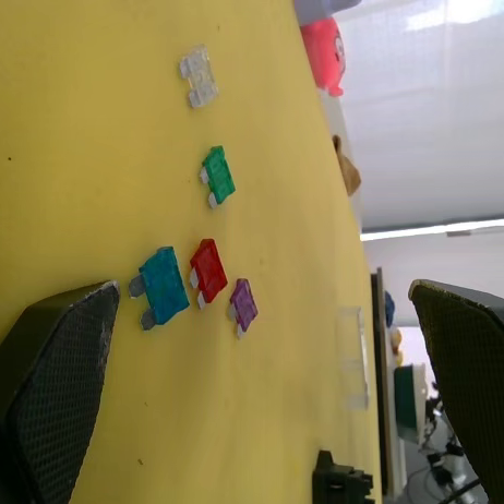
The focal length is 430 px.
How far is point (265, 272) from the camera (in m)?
0.217
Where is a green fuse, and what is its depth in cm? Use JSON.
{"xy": [216, 175], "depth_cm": 16.4}
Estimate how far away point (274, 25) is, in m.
0.296
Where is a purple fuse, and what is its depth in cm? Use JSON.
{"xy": [242, 311], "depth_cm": 17.5}
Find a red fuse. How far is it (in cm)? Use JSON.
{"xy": [208, 278], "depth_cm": 14.9}
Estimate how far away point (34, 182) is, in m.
0.084
